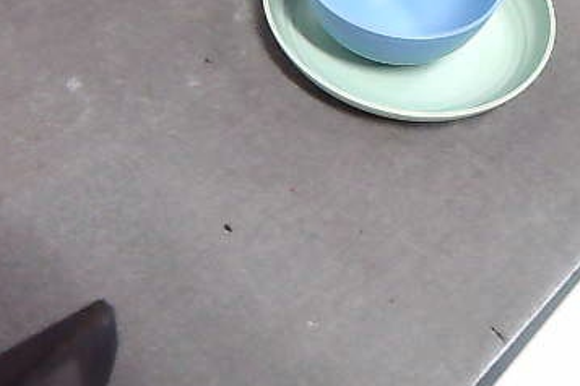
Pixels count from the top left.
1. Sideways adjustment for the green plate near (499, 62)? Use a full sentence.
Lining my fingers up with the green plate takes a sideways move of 7.6 centimeters right.
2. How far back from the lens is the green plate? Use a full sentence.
The camera sees the green plate at a depth of 50.6 centimeters.
